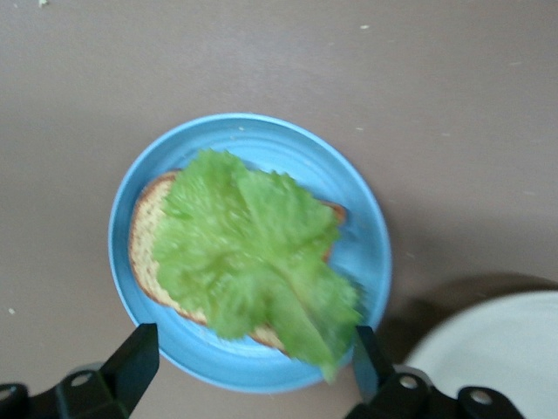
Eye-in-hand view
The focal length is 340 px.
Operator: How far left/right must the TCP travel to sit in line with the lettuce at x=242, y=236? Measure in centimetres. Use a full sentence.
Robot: Lining my fingers up with the lettuce at x=242, y=236 takes a sideways move of 1.3 centimetres to the left.
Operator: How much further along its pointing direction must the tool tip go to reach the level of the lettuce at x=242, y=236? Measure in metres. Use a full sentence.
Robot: Depth-wise, along the approach, the lettuce at x=242, y=236 lies in front of the fingers by 0.053 metres.
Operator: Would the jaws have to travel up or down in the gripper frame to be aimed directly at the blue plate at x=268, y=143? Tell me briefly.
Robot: The gripper should go up.
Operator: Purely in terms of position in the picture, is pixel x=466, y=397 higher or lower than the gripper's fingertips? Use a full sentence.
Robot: In the picture, pixel x=466, y=397 appears lower than the gripper's fingertips.
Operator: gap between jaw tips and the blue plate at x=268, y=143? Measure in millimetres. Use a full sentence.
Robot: The distance separating the blue plate at x=268, y=143 from the fingertips is 118 millimetres.
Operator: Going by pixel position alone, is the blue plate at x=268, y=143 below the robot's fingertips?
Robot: No.
